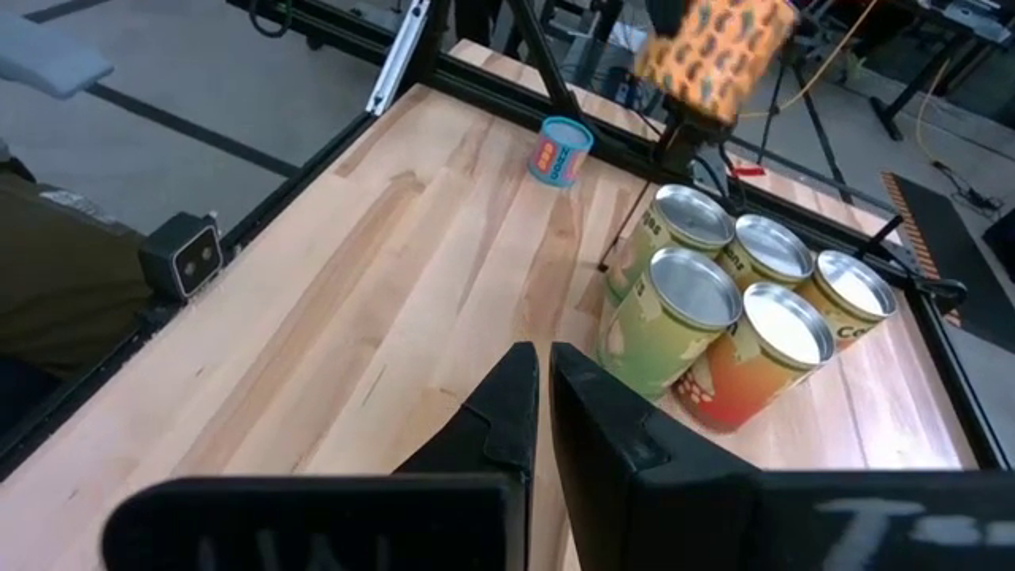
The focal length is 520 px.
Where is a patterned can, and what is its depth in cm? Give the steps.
Pixel: (847, 292)
Opposite edges: (818, 255), (871, 327)
Apparent size = √((871 - 818)² + (327 - 255)²) = 89 px
Real size ≈ 6.5 cm
Depth = focal length · real size / apparent size = 520 · 6.5 / 89 = 38.0 cm
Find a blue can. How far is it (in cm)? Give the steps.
Pixel: (555, 160)
Opposite edges: (548, 184), (572, 120)
Apparent size = √((572 - 548)² + (184 - 120)²) = 68 px
Real size ≈ 8.3 cm
Depth = focal length · real size / apparent size = 520 · 8.3 / 68 = 63.5 cm
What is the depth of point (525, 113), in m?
0.689
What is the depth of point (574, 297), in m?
0.504
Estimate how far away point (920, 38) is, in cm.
363.8
